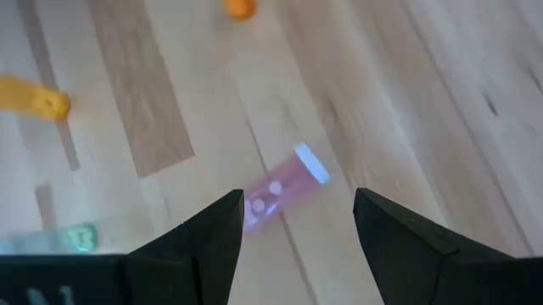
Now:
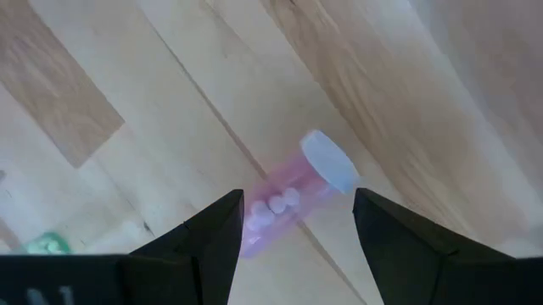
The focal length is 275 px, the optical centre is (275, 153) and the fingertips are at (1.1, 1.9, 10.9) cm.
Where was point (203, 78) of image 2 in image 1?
[262, 141]
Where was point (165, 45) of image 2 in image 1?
[245, 115]
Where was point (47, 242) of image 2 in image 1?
[84, 231]
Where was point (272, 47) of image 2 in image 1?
[313, 132]
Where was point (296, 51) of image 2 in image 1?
[328, 138]
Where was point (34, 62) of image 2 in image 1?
[148, 99]
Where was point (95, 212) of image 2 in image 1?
[136, 216]
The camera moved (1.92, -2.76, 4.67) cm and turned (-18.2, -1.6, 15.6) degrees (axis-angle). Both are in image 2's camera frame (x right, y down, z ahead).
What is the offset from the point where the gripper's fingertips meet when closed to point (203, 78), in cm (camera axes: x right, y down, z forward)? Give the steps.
Same point in image 1: (262, 141)
Lens distortion: small
With the camera's turn undone = (262, 141) rotated by (18.2, 1.6, -15.6) degrees = (254, 54)
Shift in x = 254 − 203 = 51 px
Pixels from centre = 254 − 275 = -21 px
Depth = (focal length × move right − pixels from centre × move ahead) / shift = (275 × 1.92 − (-21) × 4.67) / 51 = (528 − (-98.07)) / 51 = 626.07 / 51 = 12.3 cm
Right of the camera = (x − centre x) × depth / focal length = (203 − 275) × 12.3 / 275 = -3.2 cm
Down from the camera = (y − centre y) × depth / focal length = (78 − 153) × 12.3 / 275 = -3.4 cm
Offset = (right, down, depth) − fingertips = (-3.2, -3.4, 12.3) − (1.1, 1.9, 10.9) = (-4.3, -5.3, 1.4) cm
Between the fingers? no
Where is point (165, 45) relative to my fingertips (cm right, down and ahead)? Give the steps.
Same point in image 1: (245, 115)
Lens distortion: small
With the camera's turn undone = (245, 115) rotated by (18.2, 1.6, -15.6) degrees = (228, 30)
Shift in x = 228 − 165 = 63 px
Pixels from centre = 228 − 275 = -47 px
Depth = (focal length × move right − pixels from centre × move ahead) / shift = (275 × 1.92 − (-47) × 4.67) / 63 = (528 − (-219.49)) / 63 = 747.49 / 63 = 11.9 cm
Right of the camera = (x − centre x) × depth / focal length = (165 − 275) × 11.9 / 275 = -4.8 cm
Down from the camera = (y − centre y) × depth / focal length = (45 − 153) × 11.9 / 275 = -4.7 cm
Offset = (right, down, depth) − fingertips = (-4.8, -4.7, 11.9) − (1.1, 1.9, 10.9) = (-5.9, -6.6, 1.0) cm
Between the fingers? no
